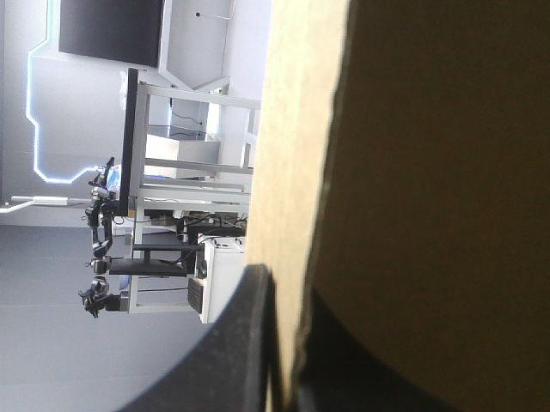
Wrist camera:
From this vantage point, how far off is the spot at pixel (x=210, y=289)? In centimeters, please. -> 157.8 centimeters
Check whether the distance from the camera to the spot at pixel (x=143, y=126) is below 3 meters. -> yes
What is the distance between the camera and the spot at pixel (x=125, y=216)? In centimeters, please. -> 158.8 centimeters
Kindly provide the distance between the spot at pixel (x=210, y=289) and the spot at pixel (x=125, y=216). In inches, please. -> 16.5 inches
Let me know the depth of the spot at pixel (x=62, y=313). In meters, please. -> 2.235 meters
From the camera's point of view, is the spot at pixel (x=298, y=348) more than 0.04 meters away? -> yes
